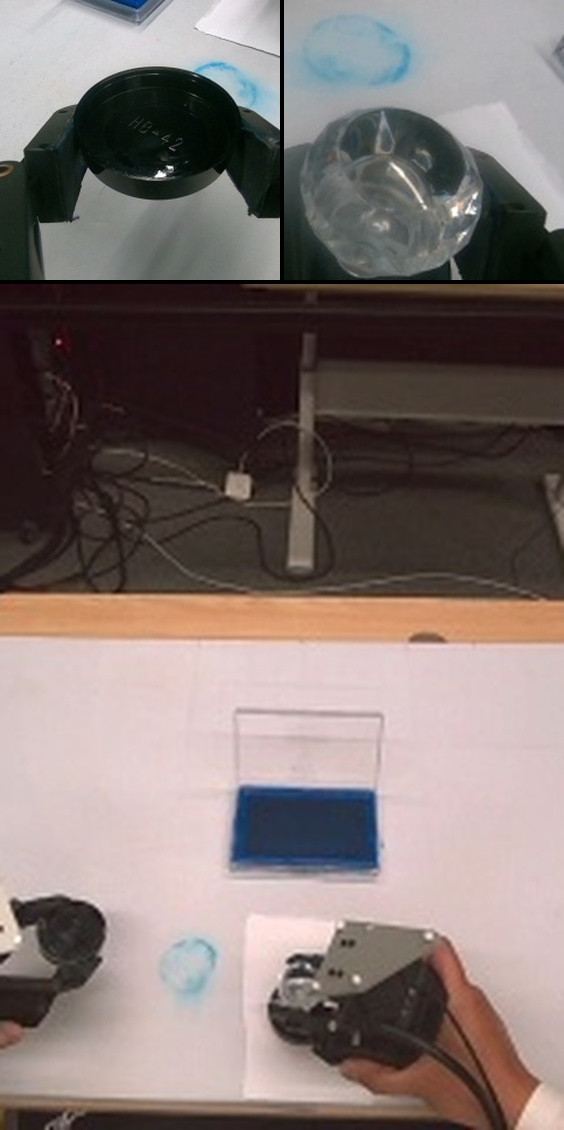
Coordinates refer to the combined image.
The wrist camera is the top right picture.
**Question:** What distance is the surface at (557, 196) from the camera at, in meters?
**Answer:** 0.162

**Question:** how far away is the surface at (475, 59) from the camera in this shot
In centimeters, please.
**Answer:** 19.5

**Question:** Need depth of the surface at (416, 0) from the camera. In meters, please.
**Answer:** 0.211

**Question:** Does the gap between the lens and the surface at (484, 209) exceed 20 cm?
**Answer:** nope

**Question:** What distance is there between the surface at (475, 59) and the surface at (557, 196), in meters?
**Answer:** 0.073

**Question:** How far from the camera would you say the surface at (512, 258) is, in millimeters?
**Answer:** 82

